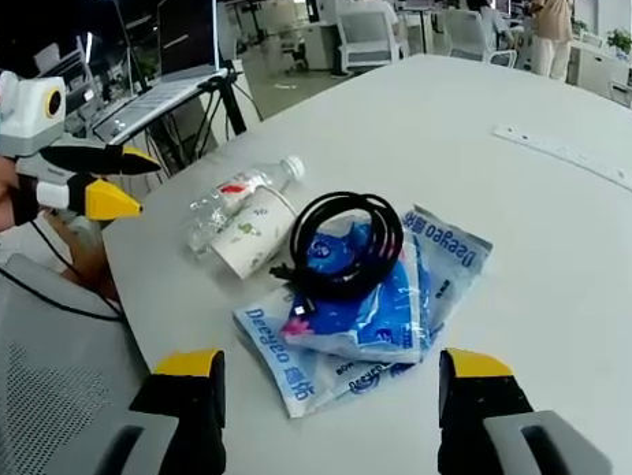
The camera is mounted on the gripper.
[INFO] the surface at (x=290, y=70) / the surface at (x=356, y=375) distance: 4.73 meters.
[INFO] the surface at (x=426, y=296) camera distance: 0.22 meters.
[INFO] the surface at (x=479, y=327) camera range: 0.20 meters.
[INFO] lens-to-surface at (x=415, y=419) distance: 0.16 meters.
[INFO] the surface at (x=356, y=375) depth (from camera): 0.19 meters.
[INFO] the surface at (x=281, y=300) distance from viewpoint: 0.25 meters.
